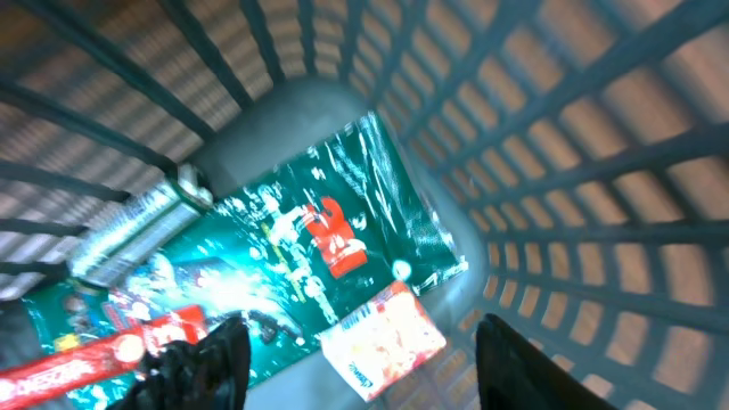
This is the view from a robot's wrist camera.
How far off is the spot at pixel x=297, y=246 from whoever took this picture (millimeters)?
around 276 mm
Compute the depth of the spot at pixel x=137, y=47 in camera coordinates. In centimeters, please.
around 16.7 cm
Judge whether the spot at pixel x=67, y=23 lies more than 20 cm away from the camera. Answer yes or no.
no
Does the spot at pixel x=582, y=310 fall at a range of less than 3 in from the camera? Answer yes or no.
no
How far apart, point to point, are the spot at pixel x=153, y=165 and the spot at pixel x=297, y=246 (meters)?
around 0.113 m
